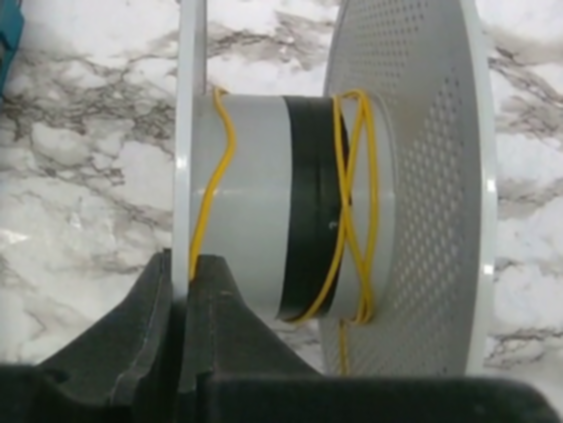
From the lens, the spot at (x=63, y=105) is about 36.9 cm away.
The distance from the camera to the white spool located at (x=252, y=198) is 16.9 cm.
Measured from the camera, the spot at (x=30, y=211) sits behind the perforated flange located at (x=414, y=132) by 19.7 cm.
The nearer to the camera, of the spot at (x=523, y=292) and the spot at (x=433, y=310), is the spot at (x=433, y=310).
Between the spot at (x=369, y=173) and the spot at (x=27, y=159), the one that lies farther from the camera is the spot at (x=27, y=159).
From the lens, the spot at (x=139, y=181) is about 37.3 cm away.
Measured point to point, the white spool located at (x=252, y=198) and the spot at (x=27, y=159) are 24.7 cm apart.
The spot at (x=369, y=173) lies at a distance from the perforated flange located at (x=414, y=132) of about 2.0 cm.
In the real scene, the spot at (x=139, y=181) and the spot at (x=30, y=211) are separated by 7.2 cm, point to point.
